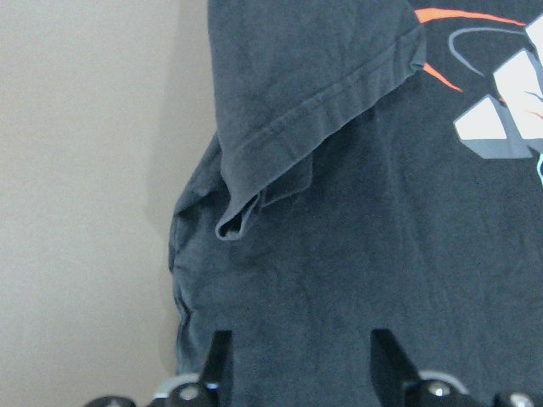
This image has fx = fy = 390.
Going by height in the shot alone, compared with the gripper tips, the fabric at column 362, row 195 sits higher.
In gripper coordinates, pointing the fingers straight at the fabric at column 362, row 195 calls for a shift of 43 millimetres right and 54 millimetres up.
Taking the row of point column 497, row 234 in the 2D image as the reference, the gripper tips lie below it.
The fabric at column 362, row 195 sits 115 millimetres from the gripper's fingertips.
